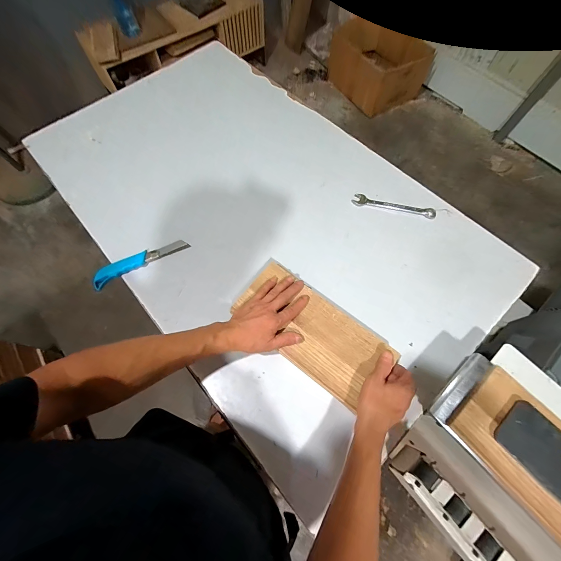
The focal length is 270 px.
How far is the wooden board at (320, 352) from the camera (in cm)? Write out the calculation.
Edges: (251, 283), (367, 376)
Physical size parallel to the image plane ≈ 27.9 cm
Size in pixels = √((367 - 251)² + (376 - 283)²) = 149 px
Depth = focal length × physical size / size in pixels = 270 × 27.9 / 149 = 50.6 cm
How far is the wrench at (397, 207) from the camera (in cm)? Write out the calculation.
Edges: (353, 198), (436, 215)
Physical size parallel to the image plane ≈ 20.6 cm
Size in pixels = √((436 - 353)² + (215 - 198)²) = 85 px
Depth = focal length × physical size / size in pixels = 270 × 20.6 / 85 = 65.4 cm
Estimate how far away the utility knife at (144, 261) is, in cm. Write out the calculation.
Edges: (92, 284), (183, 240)
Physical size parallel to the image plane ≈ 22.7 cm
Size in pixels = √((183 - 92)² + (284 - 240)²) = 101 px
Depth = focal length × physical size / size in pixels = 270 × 22.7 / 101 = 60.7 cm
